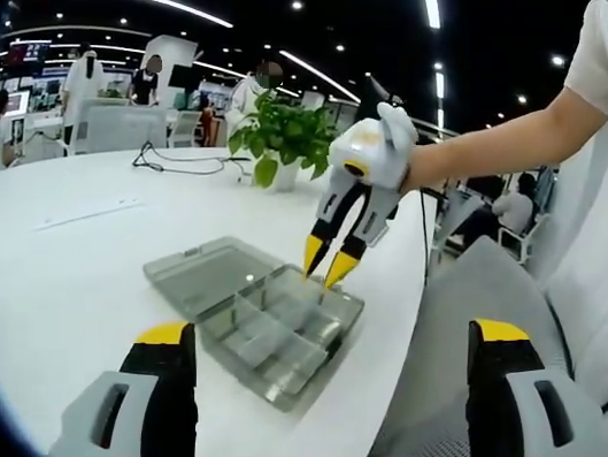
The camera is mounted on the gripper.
For the box @ (x=255, y=312) and point (x=537, y=215), which is farther from the camera?
[1] the box @ (x=255, y=312)
[2] point (x=537, y=215)
2
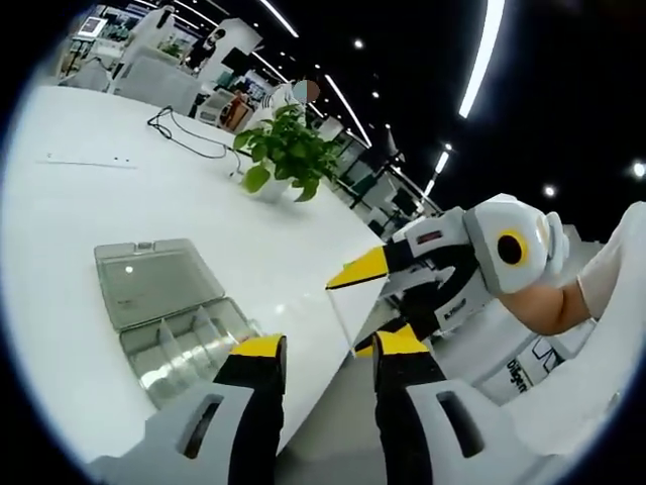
For the divider @ (x=342, y=322) and point (x=378, y=99), which is farther from the camera?
[1] point (x=378, y=99)
[2] the divider @ (x=342, y=322)
1
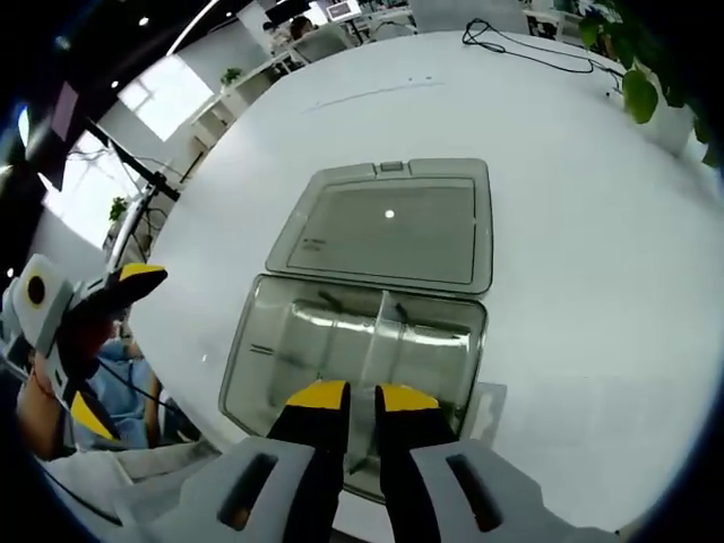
For point (x=233, y=417) and point (x=225, y=210), which is farther from the camera?
[1] point (x=225, y=210)
[2] point (x=233, y=417)
1
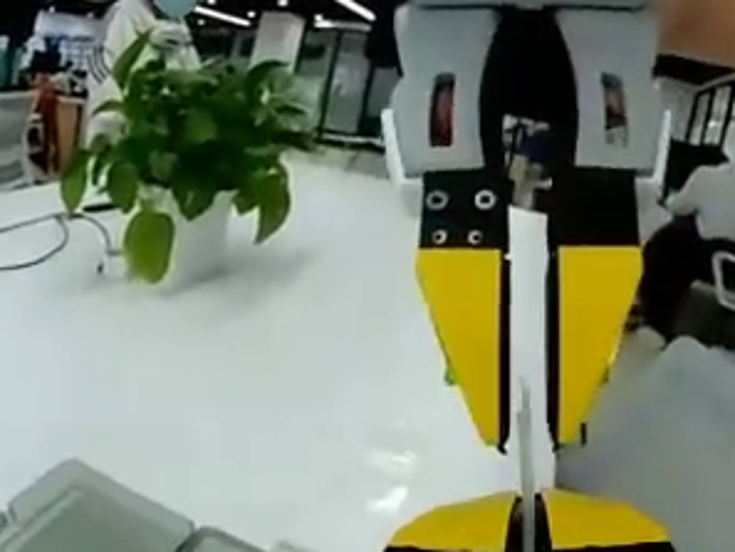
For point (x=223, y=434) and point (x=553, y=226), which is farther from the camera?
[1] point (x=223, y=434)
[2] point (x=553, y=226)
1
